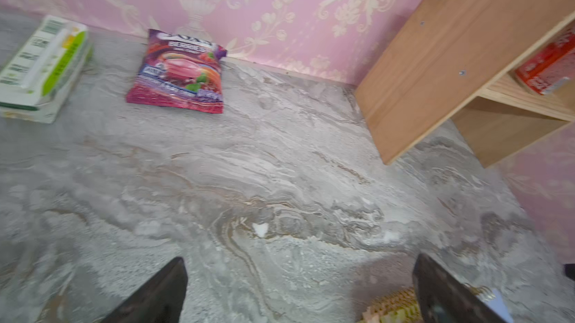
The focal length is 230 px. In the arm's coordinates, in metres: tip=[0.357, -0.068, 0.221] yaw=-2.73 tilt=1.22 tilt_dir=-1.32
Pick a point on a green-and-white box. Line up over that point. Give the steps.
Green-and-white box: at (41, 71)
Where the gripper would land: (219, 315)
Offset right in the image ≈ -0.246 m
Offset up in the image ≈ 0.194 m
Image right, in the arm's axes = (cos(yaw), sin(yaw)) = (cos(-2.73), sin(-2.73)) = (-0.916, -0.400)
Image up, in the arm's axes = (-sin(yaw), cos(yaw)) = (0.400, -0.916)
Move = offset right · image right + offset up · image up = -0.246 · (-0.916, -0.400) + 0.194 · (0.400, -0.916) = (0.303, -0.079) m
Goal = tip + move = (0.357, -0.068) + (0.303, -0.079) = (0.660, -0.147) m
Distance to move = √(0.303² + (-0.079)²) = 0.313 m
Lined up already (within 0.02 m)? 0.313 ≥ 0.02, so no
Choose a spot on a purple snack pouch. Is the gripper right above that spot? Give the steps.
Purple snack pouch: at (177, 71)
Where the gripper would land: (219, 315)
Offset right in the image ≈ -0.131 m
Offset up in the image ≈ 0.273 m
Image right, in the arm's axes = (cos(yaw), sin(yaw)) = (cos(-2.73), sin(-2.73)) = (-0.916, -0.400)
Image up, in the arm's axes = (-sin(yaw), cos(yaw)) = (0.400, -0.916)
Move = offset right · image right + offset up · image up = -0.131 · (-0.916, -0.400) + 0.273 · (0.400, -0.916) = (0.229, -0.198) m
Goal = tip + move = (0.357, -0.068) + (0.229, -0.198) = (0.586, -0.266) m
Distance to move = √(0.229² + (-0.198)²) = 0.303 m
Lined up (within 0.02 m)? 0.303 ≥ 0.02, so no
